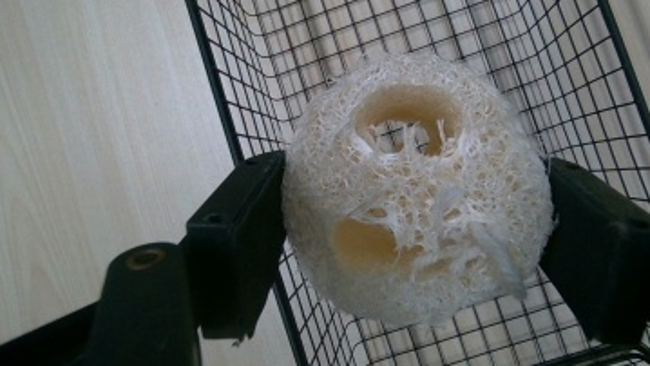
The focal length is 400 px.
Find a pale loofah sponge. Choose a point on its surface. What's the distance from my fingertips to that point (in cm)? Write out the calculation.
Where the fingertips would meet: pixel (398, 171), depth ~ 11.2 cm
Pale loofah sponge: pixel (419, 225), depth ~ 7.8 cm
Forward = object depth - fingertip depth = 7.8 - 11.2 = -3.4 cm
Right of the fingertips ~ 0.1 cm
Down from the fingertips ~ 0.9 cm
Straight-line distance = sqrt(forward**2 + right**2 + down**2) = sqrt((-3.4)**2 + 0.1**2 + 0.9**2) = 3.5 cm
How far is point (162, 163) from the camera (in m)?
0.232
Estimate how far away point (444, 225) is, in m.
0.078
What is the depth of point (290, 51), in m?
0.229
